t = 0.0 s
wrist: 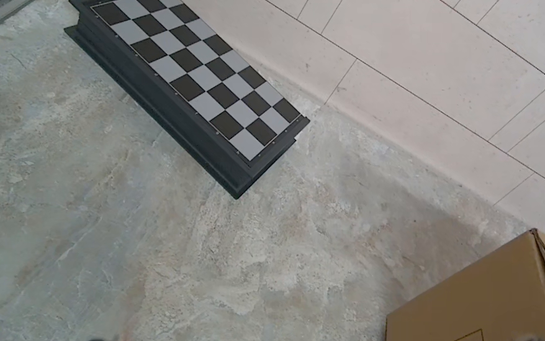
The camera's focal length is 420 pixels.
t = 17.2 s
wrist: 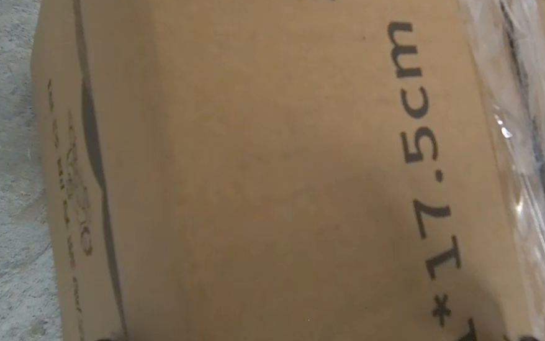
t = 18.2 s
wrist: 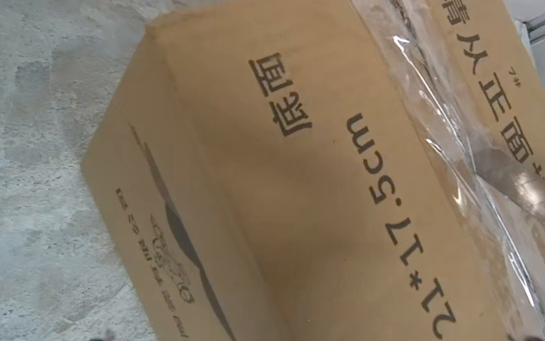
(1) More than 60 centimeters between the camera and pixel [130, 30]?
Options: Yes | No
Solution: No
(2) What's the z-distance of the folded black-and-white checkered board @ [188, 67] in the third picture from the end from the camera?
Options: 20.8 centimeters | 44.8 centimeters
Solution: 44.8 centimeters
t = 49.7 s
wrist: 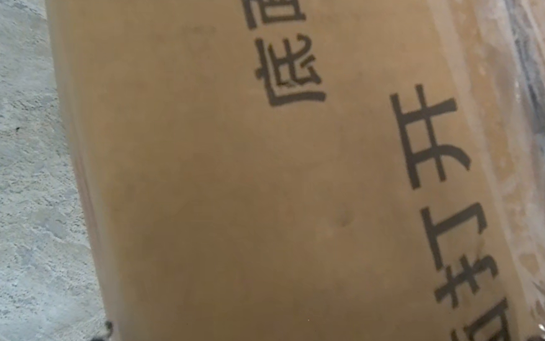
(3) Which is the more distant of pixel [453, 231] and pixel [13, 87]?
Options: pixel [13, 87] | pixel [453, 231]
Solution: pixel [13, 87]
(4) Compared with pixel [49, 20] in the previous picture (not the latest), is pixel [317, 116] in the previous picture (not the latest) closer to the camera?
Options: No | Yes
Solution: Yes
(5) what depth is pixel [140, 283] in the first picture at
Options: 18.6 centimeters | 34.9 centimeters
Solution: 34.9 centimeters
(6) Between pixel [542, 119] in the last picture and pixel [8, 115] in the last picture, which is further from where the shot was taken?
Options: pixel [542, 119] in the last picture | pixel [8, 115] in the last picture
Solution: pixel [8, 115] in the last picture
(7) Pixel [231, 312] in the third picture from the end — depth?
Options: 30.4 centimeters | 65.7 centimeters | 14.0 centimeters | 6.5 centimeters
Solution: 6.5 centimeters
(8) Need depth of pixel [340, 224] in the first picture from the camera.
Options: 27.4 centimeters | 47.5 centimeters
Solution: 47.5 centimeters
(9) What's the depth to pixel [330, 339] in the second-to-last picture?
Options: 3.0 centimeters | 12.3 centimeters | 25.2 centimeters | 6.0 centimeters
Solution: 12.3 centimeters
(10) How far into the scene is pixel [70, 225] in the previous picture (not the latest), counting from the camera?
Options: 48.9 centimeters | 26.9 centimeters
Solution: 26.9 centimeters
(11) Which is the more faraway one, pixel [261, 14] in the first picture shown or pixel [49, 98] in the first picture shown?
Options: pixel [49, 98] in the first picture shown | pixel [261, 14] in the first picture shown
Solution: pixel [261, 14] in the first picture shown
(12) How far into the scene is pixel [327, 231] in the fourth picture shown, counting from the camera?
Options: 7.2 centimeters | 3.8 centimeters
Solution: 7.2 centimeters
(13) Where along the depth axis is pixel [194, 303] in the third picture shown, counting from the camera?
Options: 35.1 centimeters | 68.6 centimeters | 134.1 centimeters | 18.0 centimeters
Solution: 18.0 centimeters
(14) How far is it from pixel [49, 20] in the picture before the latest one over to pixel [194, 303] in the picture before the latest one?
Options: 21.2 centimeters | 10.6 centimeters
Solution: 21.2 centimeters
